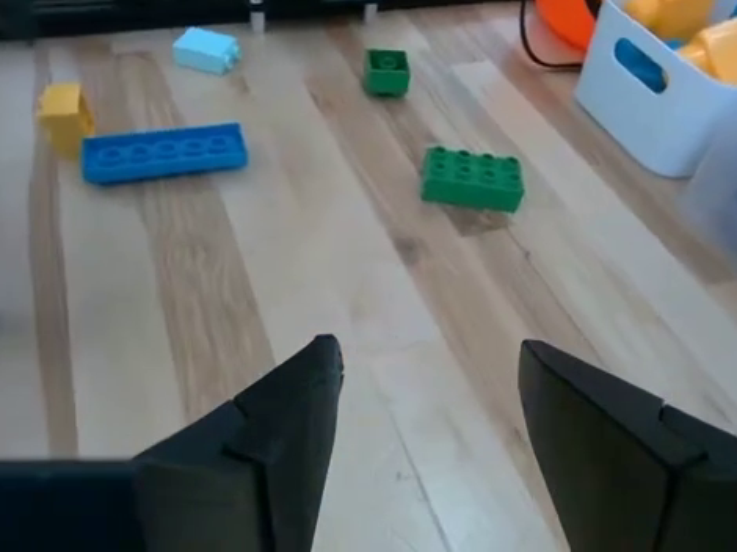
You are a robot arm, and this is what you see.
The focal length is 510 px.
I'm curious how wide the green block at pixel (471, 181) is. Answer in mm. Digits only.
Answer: 36
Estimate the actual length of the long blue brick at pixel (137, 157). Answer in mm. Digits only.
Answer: 97
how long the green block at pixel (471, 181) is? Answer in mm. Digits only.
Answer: 64
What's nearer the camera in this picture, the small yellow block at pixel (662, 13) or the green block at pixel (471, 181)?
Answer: green block
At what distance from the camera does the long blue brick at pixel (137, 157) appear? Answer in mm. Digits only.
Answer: 311
